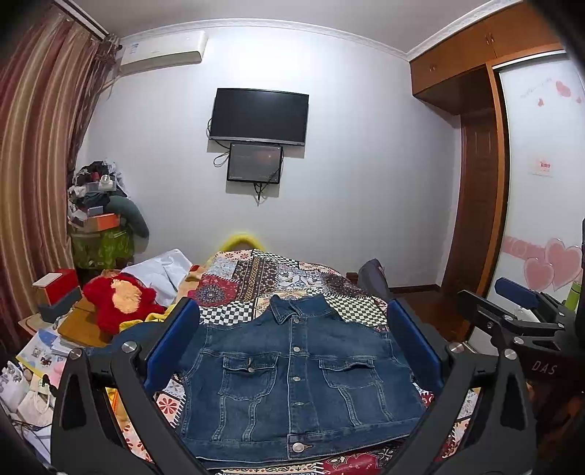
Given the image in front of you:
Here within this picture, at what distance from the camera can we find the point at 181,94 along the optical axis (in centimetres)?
145.2

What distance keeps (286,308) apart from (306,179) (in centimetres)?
132.2

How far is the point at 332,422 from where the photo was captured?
244 mm

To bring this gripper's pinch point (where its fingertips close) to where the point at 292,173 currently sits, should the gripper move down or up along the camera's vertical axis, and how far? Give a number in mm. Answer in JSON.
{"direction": "up", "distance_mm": 530}

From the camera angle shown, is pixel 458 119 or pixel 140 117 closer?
pixel 140 117

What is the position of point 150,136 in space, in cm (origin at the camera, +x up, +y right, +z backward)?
(83.6, -120.8, -149.4)

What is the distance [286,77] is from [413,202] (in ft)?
5.383

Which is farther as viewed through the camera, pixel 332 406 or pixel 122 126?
pixel 122 126

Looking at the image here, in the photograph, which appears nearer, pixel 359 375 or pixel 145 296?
pixel 359 375

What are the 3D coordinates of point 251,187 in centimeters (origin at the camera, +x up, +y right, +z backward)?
(37.5, -32.7, -172.4)

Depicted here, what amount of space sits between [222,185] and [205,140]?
40.6 cm

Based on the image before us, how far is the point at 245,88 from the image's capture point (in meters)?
1.483

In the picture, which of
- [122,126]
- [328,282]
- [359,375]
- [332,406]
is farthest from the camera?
[122,126]

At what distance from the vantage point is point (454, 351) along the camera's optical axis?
6.1 cm

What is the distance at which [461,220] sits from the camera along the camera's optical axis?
1.878 m

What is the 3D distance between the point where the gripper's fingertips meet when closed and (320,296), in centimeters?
59.3

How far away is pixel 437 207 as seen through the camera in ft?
6.566

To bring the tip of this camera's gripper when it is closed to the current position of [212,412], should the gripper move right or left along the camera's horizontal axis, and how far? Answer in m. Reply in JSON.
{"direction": "left", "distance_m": 0.147}

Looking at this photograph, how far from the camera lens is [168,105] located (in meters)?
1.458

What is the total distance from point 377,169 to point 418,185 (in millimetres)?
498

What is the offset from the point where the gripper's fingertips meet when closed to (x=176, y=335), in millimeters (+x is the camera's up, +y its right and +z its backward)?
(-10, -52, 47)

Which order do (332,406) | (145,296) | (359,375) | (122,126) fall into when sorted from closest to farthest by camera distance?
(332,406), (359,375), (145,296), (122,126)

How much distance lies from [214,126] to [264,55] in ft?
2.628

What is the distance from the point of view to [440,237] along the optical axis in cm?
208.5

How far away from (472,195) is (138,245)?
10.683ft

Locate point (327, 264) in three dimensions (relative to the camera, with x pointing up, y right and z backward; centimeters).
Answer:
(-26.1, 30.1, -195.4)

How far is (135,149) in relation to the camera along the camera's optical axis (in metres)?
1.491
